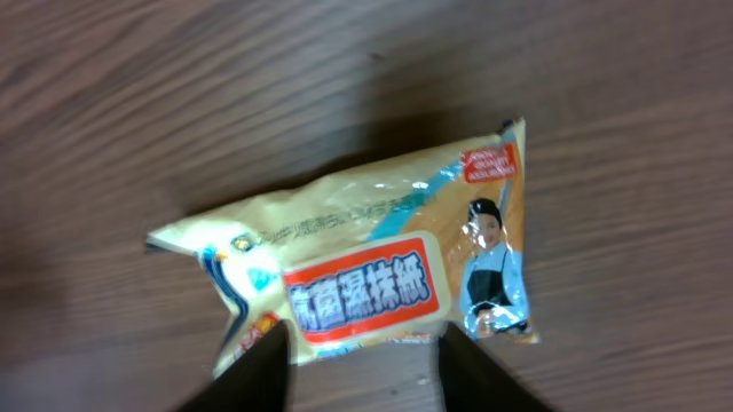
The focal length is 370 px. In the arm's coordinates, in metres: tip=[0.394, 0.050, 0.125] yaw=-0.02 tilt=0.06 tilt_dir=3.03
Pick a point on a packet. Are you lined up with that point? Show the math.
Packet: pixel (370, 255)
Where the gripper would land: (374, 206)
Gap right in the image ≈ -0.002 m
Gap up in the image ≈ -0.021 m
Image right, in the arm's axes = (cos(yaw), sin(yaw)) = (cos(-0.02), sin(-0.02)) = (1.000, -0.020)
Image up, in the arm's axes = (-sin(yaw), cos(yaw)) = (0.020, 1.000)
Move = gap right × image right + gap up × image up = -0.002 × (1.000, -0.020) + (-0.021) × (0.020, 1.000) = (-0.002, -0.021) m
Target = tip + move = (0.394, 0.050) + (-0.002, -0.021) = (0.392, 0.029) m
Distance to move = √((-0.002)² + (-0.021)²) = 0.021 m
Lined up (within 0.02 m)? 0.021 ≥ 0.02, so no
